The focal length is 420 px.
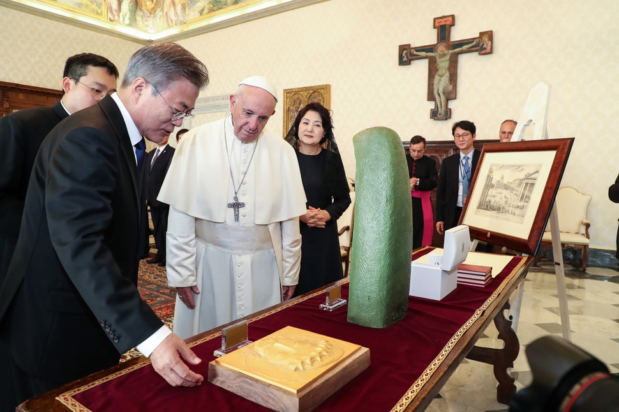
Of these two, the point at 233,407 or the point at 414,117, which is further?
the point at 414,117

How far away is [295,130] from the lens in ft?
10.8

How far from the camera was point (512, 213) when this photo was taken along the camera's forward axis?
2.94m

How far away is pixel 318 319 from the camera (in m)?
1.59

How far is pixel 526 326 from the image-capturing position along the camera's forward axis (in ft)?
13.9

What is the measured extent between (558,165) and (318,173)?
1638mm

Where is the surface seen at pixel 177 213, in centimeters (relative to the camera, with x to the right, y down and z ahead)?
(-73, 4, 231)

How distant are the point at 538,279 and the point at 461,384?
3.89 m

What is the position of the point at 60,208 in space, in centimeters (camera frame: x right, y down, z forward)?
(-68, 1, 114)

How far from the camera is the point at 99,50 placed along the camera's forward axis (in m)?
11.9

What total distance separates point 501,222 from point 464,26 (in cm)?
624

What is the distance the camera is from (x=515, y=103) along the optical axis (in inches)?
296

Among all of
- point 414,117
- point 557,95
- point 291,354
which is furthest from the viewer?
point 414,117

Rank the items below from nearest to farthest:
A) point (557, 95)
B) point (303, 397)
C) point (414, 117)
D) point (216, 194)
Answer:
point (303, 397) → point (216, 194) → point (557, 95) → point (414, 117)

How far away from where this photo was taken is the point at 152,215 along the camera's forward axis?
718 centimetres

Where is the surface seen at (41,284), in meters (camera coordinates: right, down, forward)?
(-0.87, 0.25, 1.36)

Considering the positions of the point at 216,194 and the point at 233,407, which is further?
the point at 216,194

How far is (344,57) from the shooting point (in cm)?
944

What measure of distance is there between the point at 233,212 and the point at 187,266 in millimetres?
396

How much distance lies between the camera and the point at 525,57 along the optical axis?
7.39 metres

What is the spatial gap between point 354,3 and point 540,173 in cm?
772

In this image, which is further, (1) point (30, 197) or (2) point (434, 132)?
(2) point (434, 132)

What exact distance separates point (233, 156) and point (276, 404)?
175 centimetres
